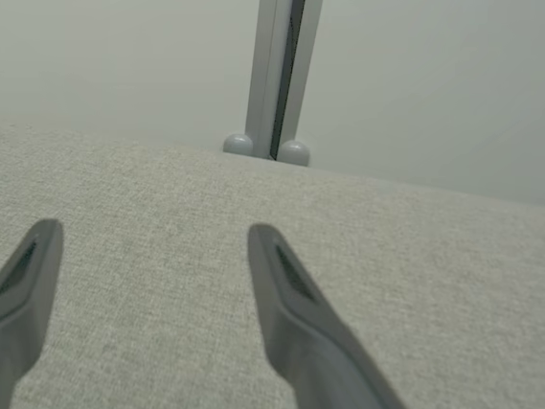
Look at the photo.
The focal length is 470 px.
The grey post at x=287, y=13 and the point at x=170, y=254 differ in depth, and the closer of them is the point at x=170, y=254.
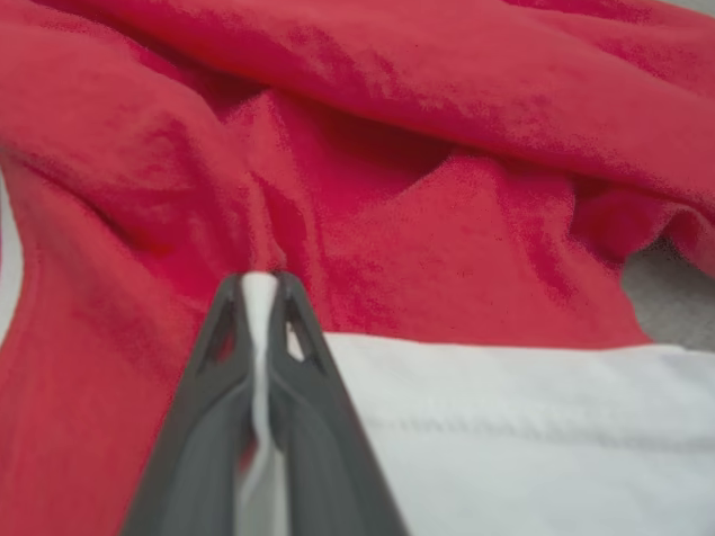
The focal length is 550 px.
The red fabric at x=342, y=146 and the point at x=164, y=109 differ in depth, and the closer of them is the point at x=164, y=109.
